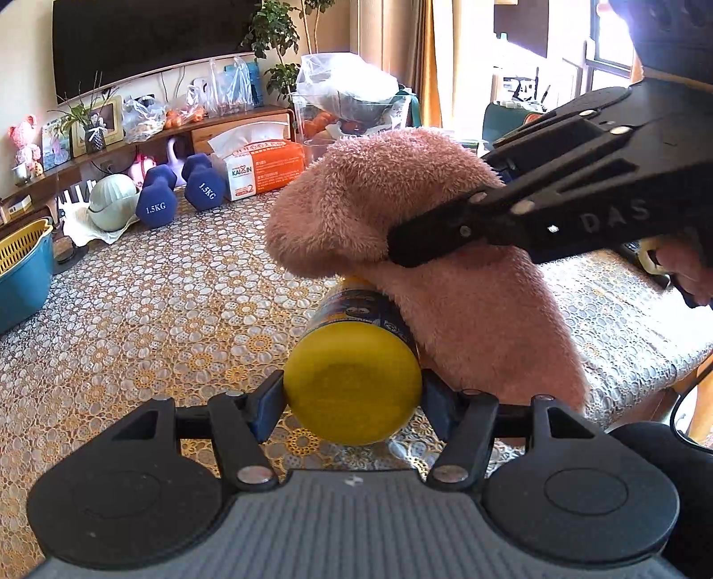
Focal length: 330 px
Input: If you stretched a string from the spot at pixel x=228, y=454 straight to the spot at pixel x=71, y=230, how long would it be? Give it in cm. A rough figure will do.
Output: 47 cm
Input: If you stretched a string from the spot at pixel x=272, y=483 straight to the spot at pixel x=427, y=238, how long would it be? Give it in cm. A rough figure will do.
Output: 11 cm
Input: If you stretched a string from the spot at pixel x=263, y=348 straight to the spot at pixel x=536, y=101, how long would it be? Give it in cm. A rough figure will do.
Output: 76 cm
Input: In this image, which is closer: the spot at pixel x=263, y=348 or the spot at pixel x=71, y=230?
Output: the spot at pixel x=263, y=348
Input: Depth reading at the spot at pixel x=536, y=101? Give it in cm. A rough figure will do.
Output: 57 cm
